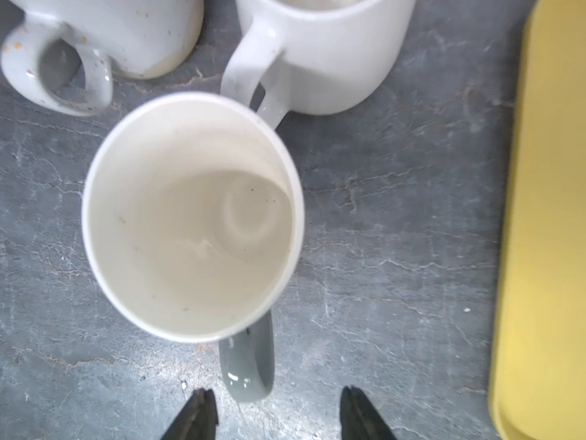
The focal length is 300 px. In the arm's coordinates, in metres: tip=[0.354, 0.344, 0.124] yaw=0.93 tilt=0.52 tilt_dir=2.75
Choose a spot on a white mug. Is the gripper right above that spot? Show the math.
White mug: pixel (122, 7)
Going straight down, the gripper lands at: (296, 317)
Gap right in the picture ≈ -0.075 m
Gap up in the picture ≈ 0.150 m
Picture right, in the arm's axes = (cos(yaw), sin(yaw)) = (cos(0.93), sin(0.93)) = (0.598, 0.802)
Picture up, in the arm's axes = (-sin(yaw), cos(yaw)) = (-0.802, 0.598)
Move = gap right * picture right + gap up * picture up = -0.075 * (0.598, 0.802) + 0.150 * (-0.802, 0.598) = (-0.165, 0.030) m
New position = tip + move = (0.354, 0.344) + (-0.165, 0.030) = (0.189, 0.374) m
Distance to move = sqrt((-0.165)^2 + 0.030^2) = 0.168 m
Lined up (within 0.02 m)? 0.168 >= 0.02, so no
